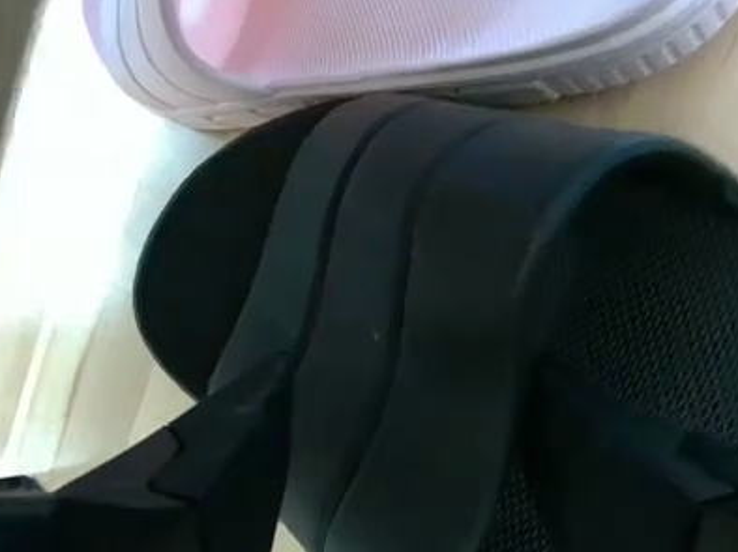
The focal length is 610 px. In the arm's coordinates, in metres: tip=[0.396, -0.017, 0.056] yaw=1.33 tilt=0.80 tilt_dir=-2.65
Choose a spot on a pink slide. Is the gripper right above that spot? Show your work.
Pink slide: at (442, 14)
Spot straight below the gripper: (514, 394)
Offset right in the picture ≈ -0.012 m
Offset up in the picture ≈ 0.115 m
Picture right, in the arm's axes = (cos(yaw), sin(yaw)) = (cos(1.33), sin(1.33)) = (0.238, 0.971)
Picture up, in the arm's axes = (-sin(yaw), cos(yaw)) = (-0.971, 0.238)
Move = offset right × picture right + offset up × picture up = -0.012 × (0.238, 0.971) + 0.115 × (-0.971, 0.238) = (-0.115, 0.016) m
Target = tip + move = (0.396, -0.017) + (-0.115, 0.016) = (0.281, -0.001) m
Distance to move = √((-0.115)² + 0.016²) = 0.116 m
Lined up (within 0.02 m)? 0.116 ≥ 0.02, so no
